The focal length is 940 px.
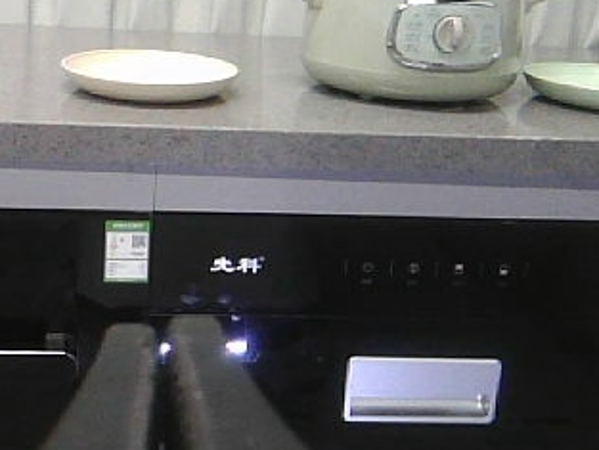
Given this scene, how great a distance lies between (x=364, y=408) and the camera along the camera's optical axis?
1039 millimetres

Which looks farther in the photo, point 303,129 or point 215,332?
point 303,129

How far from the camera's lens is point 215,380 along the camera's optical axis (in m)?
0.10

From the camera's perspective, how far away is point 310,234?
960mm

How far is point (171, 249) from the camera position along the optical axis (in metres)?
0.93

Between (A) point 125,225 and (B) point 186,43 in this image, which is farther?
(B) point 186,43

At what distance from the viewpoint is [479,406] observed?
1066 millimetres

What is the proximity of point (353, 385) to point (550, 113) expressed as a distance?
14.19 inches

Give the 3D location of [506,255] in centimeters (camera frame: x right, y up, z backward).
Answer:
(20.7, -2.9, -101.2)

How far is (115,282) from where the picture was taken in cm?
93.3

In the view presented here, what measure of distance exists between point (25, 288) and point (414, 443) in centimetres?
44.7

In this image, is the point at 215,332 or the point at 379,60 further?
the point at 379,60

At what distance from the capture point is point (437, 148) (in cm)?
94.1

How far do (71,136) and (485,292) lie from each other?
0.45m

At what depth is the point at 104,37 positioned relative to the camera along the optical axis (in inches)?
53.06

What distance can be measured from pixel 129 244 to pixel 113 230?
0.068 ft

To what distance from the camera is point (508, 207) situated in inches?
39.04

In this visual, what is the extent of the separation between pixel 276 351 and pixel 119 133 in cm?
28.5

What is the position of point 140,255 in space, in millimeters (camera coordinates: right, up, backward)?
(-155, -31, -930)

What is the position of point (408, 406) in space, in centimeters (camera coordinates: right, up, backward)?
(11.2, -19.0, -104.8)

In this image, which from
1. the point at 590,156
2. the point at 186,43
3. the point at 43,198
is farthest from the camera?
the point at 186,43

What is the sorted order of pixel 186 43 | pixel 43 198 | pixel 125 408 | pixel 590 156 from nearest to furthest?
pixel 125 408 < pixel 43 198 < pixel 590 156 < pixel 186 43

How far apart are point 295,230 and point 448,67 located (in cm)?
23.7
